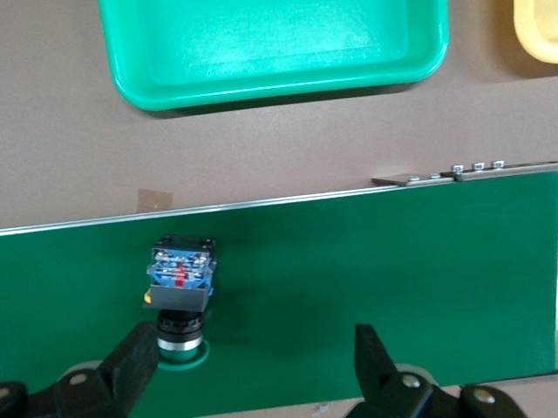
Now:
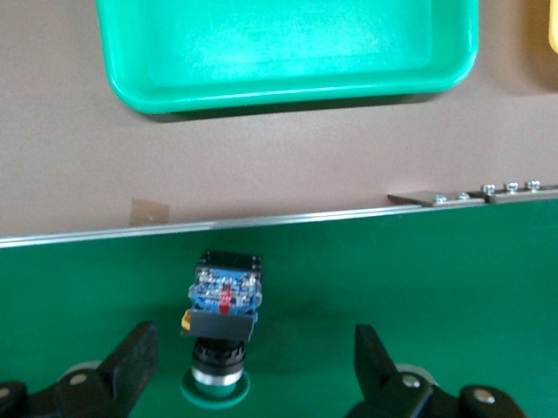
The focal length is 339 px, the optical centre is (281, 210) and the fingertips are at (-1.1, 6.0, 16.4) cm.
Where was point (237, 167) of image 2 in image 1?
[233, 157]
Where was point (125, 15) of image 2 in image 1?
[126, 21]
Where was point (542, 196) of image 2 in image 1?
[505, 173]
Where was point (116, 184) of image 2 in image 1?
[123, 176]
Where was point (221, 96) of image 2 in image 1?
[215, 92]
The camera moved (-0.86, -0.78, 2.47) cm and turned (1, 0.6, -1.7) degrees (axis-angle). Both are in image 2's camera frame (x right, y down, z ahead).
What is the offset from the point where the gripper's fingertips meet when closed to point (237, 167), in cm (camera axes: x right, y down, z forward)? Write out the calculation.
Same point in image 1: (233, 157)
Lens distortion: small
With the camera's turn undone = (233, 157) rotated by (-1, -0.6, 1.7) degrees = (231, 162)
Shift in x = 231 − 237 = -6 px, too small to triangulate
Depth by eye ≈ 25.9 cm
Right of the camera = (x − centre x) × depth / focal length = (237 − 281) × 25.9 / 339 = -3.4 cm
Down from the camera = (y − centre y) × depth / focal length = (167 − 210) × 25.9 / 339 = -3.3 cm
Offset = (right, down, depth) − fingertips = (-3.4, -3.3, 25.9) − (-1.1, 6.0, 16.4) = (-2.3, -9.3, 9.5) cm
Would the fingertips close on that exact spot? no
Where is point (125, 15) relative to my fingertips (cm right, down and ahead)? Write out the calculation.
Same point in image 1: (126, 21)
Lens distortion: small
With the camera's turn undone = (126, 21) rotated by (-1, -0.6, 1.7) degrees = (129, 23)
Shift in y = 23 − 15 = 8 px, too small to triangulate
Depth by eye ≈ 23.0 cm
Right of the camera ≈ -10.7 cm
Down from the camera ≈ -13.5 cm
Offset = (right, down, depth) − fingertips = (-10.7, -13.5, 23.0) − (-1.1, 6.0, 16.4) = (-9.6, -19.5, 6.6) cm
Would the fingertips close on that exact spot? no
